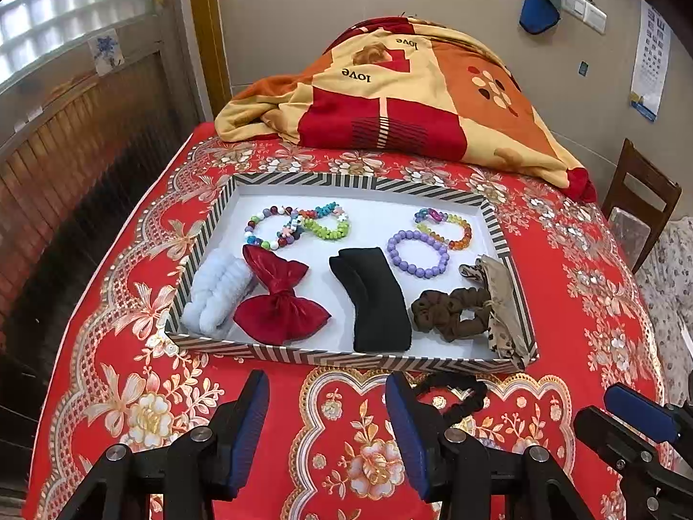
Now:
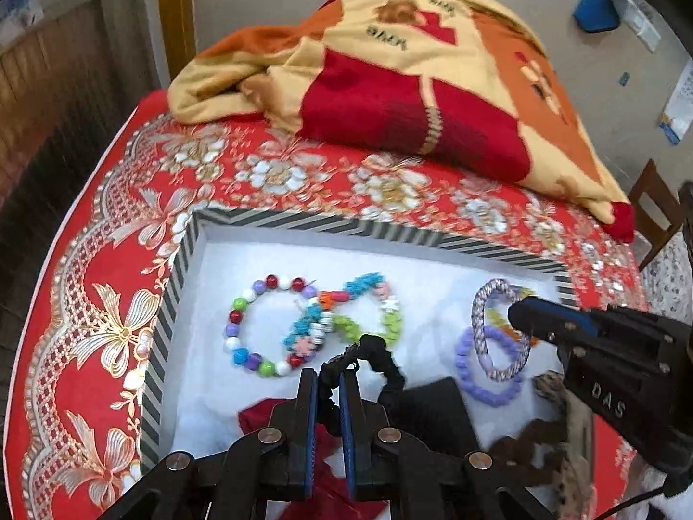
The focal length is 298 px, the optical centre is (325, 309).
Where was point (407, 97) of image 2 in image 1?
[370, 113]
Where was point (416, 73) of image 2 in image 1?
[377, 96]
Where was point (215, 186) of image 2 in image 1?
hidden
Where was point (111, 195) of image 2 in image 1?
[180, 179]
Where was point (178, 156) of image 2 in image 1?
[223, 159]
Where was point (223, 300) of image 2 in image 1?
[245, 220]
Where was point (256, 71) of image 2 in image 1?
[272, 107]
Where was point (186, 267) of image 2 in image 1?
[227, 201]
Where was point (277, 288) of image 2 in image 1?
[277, 213]
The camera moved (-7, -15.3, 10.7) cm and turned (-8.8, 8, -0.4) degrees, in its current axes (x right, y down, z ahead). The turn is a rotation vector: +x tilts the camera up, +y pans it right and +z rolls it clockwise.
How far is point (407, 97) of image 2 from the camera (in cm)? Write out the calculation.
Match in image 1: (370, 113)
Lens distortion: too large to triangulate
Depth by eye ~ 25.3 cm
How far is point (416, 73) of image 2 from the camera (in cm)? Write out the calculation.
Match in image 1: (377, 96)
Lens distortion: too large to triangulate
Depth by eye ~ 26.1 cm
